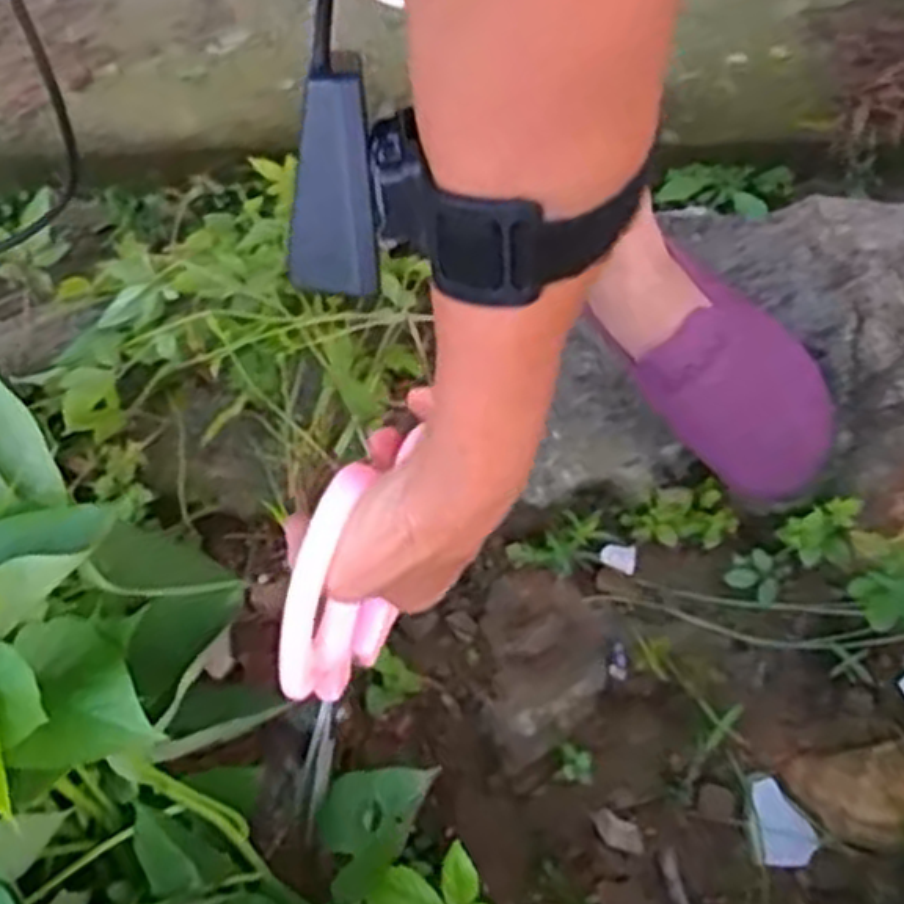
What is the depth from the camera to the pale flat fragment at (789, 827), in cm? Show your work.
Edge pixels: (774, 777), (774, 868)
True span across the view ≈ 5.0 cm
Span in pixels = 868 - 777 = 91 px
Focal length ≈ 1080 px
Distance = focal length * true span / span in pixels = 1080 * 5.0 / 91 = 59.3 cm
